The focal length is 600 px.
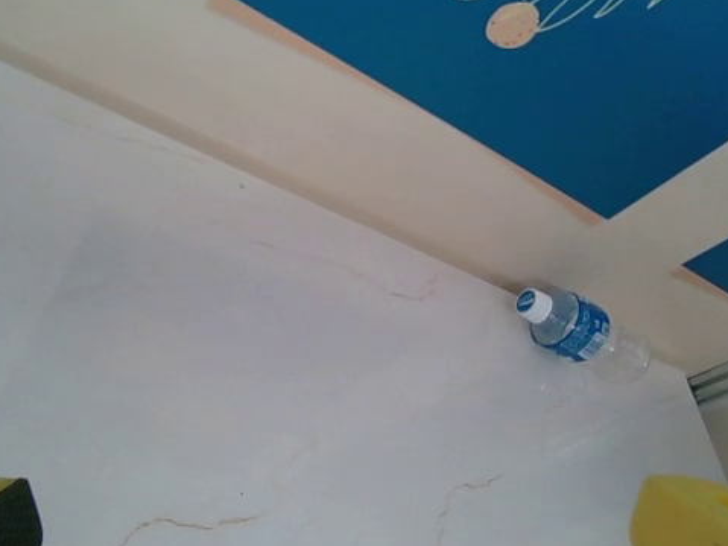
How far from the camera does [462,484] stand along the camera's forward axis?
1.527 ft

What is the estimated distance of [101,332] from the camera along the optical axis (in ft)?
1.140

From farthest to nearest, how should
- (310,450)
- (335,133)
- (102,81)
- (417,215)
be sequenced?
(417,215) > (335,133) > (102,81) > (310,450)

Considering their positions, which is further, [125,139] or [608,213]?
[608,213]

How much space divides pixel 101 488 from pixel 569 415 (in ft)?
1.501

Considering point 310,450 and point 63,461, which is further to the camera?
point 310,450

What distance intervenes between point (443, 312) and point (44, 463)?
0.368 meters

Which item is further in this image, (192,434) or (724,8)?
(724,8)

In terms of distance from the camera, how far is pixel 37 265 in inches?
13.55

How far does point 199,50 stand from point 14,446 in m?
0.286

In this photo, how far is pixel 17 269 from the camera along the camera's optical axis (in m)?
0.335

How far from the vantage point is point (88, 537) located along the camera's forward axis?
0.286 metres

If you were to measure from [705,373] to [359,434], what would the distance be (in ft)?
2.064

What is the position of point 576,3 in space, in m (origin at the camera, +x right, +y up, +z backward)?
(0.142, 0.181, -0.413)

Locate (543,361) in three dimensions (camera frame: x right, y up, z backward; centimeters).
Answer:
(18.4, -9.1, -62.7)

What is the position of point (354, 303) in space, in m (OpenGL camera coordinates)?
(-0.008, -0.025, -0.499)

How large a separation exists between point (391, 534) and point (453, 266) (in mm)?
300

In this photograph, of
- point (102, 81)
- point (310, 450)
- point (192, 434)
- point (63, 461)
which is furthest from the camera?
point (102, 81)

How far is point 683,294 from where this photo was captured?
2.279 ft

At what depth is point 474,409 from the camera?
1.707 ft

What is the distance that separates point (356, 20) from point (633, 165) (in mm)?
279

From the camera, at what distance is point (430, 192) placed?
1.789 ft

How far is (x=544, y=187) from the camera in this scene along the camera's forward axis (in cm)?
54.9
